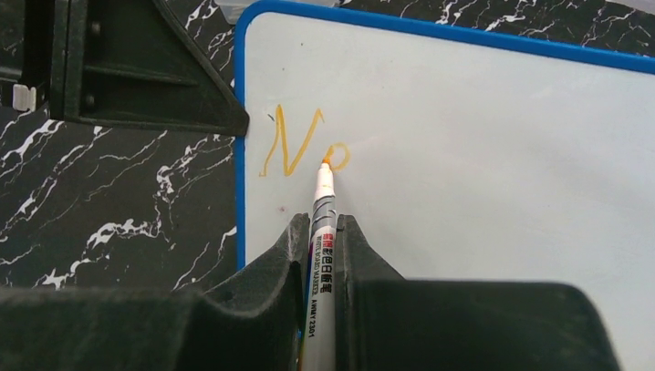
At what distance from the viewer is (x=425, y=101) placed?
177 millimetres

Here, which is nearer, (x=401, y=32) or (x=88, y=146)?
(x=401, y=32)

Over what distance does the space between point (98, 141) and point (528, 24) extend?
1.513 feet

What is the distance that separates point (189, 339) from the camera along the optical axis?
0.104ft

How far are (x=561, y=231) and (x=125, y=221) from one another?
0.338 metres

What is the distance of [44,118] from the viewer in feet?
1.397

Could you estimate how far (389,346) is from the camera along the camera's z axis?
0.031 m

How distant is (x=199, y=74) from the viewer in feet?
0.618

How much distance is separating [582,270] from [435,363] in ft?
0.660

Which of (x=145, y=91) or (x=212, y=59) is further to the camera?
(x=212, y=59)

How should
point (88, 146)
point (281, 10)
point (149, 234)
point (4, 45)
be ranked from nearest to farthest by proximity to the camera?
1. point (4, 45)
2. point (281, 10)
3. point (149, 234)
4. point (88, 146)

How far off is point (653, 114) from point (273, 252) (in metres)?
0.157

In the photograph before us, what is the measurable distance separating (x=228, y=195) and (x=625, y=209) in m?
0.289

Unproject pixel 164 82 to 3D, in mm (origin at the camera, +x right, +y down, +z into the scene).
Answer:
(-74, -47, 183)

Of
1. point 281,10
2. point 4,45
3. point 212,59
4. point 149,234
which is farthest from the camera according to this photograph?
point 212,59

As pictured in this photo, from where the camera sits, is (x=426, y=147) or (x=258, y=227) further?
(x=258, y=227)

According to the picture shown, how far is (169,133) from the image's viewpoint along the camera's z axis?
0.395 m

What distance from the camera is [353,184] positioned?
0.205 metres

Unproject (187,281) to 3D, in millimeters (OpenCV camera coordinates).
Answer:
(-113, 77, 325)

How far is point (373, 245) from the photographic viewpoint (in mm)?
218

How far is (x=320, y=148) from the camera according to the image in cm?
20.1

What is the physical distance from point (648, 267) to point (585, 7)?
0.350m

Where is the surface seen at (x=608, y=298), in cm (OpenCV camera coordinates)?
(14.0, 5.7, 19.1)
